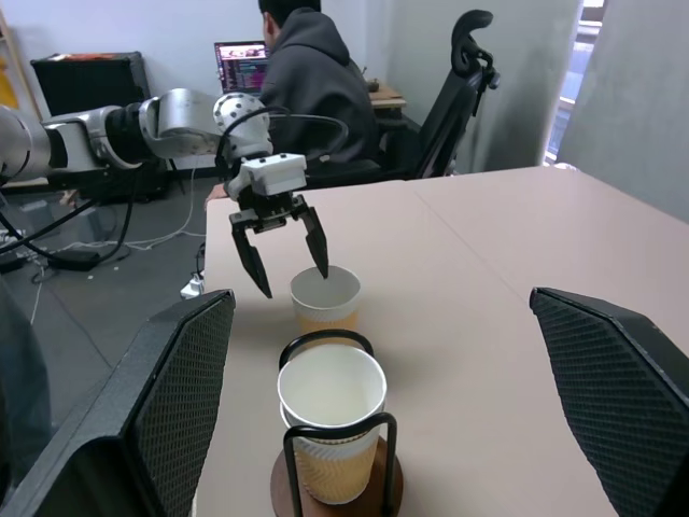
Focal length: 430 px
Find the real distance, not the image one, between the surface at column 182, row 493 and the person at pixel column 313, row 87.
Roughly 122.2cm
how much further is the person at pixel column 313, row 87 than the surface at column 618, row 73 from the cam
Roughly 29.2cm
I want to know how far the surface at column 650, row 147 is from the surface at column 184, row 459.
Roughly 104.2cm
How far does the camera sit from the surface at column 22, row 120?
Roughly 37.8cm
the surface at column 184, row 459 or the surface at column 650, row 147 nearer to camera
The surface at column 184, row 459
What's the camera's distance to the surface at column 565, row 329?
Roughly 9.0cm
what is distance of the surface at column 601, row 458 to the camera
Roughly 7.7cm
